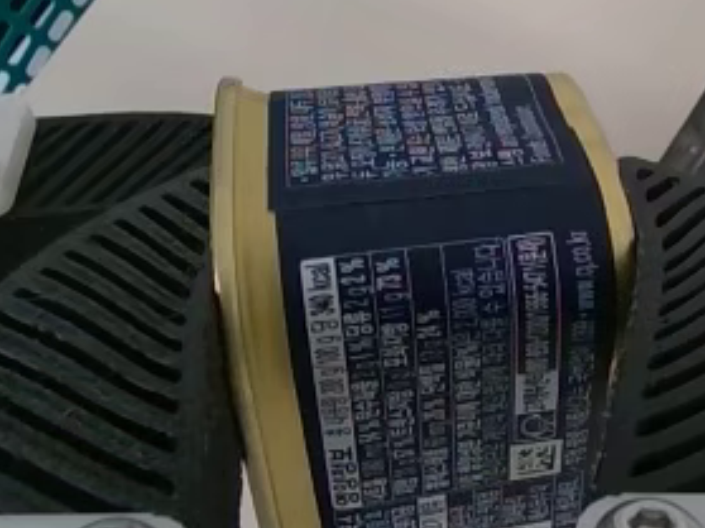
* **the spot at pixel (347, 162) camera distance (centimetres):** 11.0
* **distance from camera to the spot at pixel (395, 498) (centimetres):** 11.7
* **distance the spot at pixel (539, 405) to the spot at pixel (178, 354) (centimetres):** 4.1
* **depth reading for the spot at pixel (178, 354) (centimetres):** 9.4
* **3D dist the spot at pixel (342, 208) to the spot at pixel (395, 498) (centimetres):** 3.5
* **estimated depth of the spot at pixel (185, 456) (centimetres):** 8.2
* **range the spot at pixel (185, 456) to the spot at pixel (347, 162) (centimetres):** 4.0
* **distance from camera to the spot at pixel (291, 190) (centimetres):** 10.7
